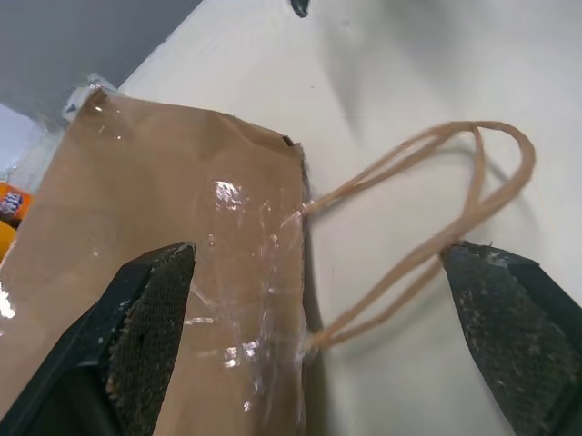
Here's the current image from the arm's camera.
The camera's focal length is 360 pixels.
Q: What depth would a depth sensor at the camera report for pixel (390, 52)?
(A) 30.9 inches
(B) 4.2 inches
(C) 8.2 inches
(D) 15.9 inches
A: C
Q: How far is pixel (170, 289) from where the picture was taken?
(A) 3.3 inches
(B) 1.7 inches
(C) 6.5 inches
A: A
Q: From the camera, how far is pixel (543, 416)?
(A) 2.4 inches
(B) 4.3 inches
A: A
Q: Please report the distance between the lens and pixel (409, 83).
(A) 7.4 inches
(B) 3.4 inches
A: A
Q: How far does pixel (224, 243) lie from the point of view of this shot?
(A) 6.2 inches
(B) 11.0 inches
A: A
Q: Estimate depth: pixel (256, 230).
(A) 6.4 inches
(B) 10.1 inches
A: A
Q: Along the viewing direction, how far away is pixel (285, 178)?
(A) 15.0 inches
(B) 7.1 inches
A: B
